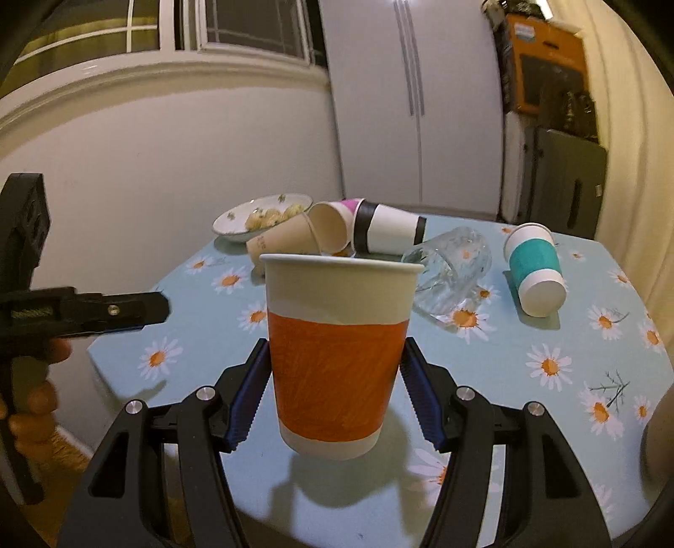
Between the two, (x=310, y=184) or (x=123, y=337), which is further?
(x=310, y=184)

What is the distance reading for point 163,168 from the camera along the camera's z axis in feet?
1.85

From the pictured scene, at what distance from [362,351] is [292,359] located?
2.6 cm

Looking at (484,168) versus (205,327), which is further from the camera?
(484,168)

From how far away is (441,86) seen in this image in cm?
104.3

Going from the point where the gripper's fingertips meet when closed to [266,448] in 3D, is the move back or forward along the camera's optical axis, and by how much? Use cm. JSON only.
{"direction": "forward", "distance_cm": 2.5}

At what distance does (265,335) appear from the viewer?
0.836 feet

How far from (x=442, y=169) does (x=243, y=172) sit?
111.4 centimetres

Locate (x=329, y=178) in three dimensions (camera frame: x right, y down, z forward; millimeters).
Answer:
(-28, -623, 1513)

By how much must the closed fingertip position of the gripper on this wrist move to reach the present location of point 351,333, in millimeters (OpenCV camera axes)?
(5, -18, -42)

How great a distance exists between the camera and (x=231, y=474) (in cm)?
13.5

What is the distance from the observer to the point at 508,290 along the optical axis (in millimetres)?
257

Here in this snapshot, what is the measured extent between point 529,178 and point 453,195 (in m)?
0.56

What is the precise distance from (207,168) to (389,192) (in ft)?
3.80

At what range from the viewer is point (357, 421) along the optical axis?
9.7cm

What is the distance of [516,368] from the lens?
0.573ft

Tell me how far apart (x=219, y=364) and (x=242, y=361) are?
25mm

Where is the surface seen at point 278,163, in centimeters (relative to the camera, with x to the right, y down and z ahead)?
(-24.6, -51.6, 105.0)

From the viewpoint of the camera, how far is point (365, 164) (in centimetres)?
151.4

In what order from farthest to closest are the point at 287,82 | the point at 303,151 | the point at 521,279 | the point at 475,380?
the point at 303,151 → the point at 287,82 → the point at 521,279 → the point at 475,380

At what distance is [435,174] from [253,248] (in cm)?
140.0

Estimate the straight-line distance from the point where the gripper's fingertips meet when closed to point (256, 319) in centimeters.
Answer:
17.1

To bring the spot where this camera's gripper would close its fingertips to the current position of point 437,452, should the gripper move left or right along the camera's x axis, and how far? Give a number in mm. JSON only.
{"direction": "right", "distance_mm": 69}

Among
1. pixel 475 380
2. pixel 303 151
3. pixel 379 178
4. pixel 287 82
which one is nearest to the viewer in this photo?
pixel 475 380

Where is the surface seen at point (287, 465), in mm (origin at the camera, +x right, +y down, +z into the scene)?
(-32, 127, 143)

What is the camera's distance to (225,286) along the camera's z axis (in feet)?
1.12

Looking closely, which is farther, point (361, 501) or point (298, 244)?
point (298, 244)
